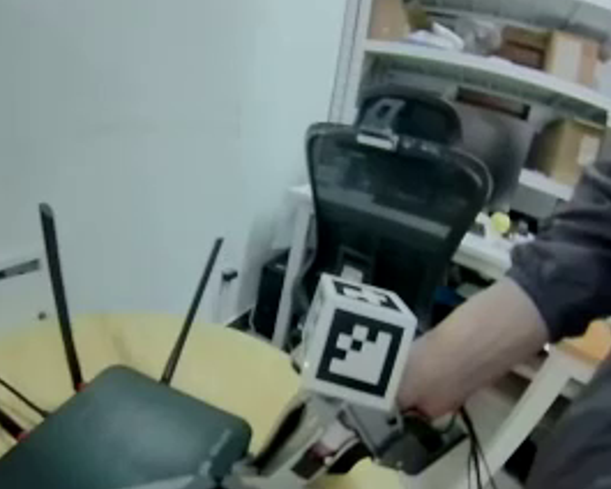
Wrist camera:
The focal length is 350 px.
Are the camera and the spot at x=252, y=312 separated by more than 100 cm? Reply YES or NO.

YES.

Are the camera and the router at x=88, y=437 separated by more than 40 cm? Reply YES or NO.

NO.

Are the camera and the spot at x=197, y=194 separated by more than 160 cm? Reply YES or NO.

NO.

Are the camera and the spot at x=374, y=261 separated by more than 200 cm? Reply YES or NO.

NO.

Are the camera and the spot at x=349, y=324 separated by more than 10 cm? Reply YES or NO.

YES.

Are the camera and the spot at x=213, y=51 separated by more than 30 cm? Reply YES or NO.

YES.

